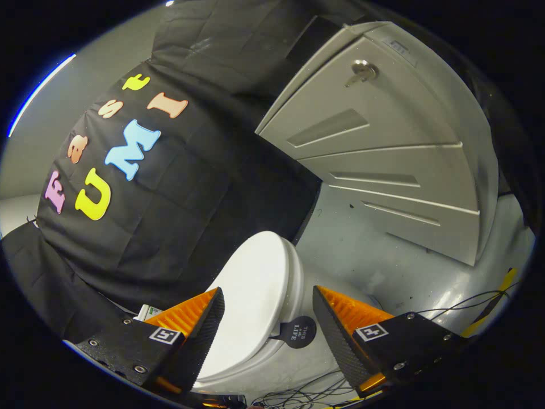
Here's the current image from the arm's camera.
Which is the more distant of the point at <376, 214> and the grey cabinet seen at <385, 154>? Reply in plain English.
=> The point at <376, 214> is more distant.
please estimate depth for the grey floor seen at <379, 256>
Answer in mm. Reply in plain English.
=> It's 619 mm away.
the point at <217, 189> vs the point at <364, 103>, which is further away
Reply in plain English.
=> The farther one is the point at <217, 189>.
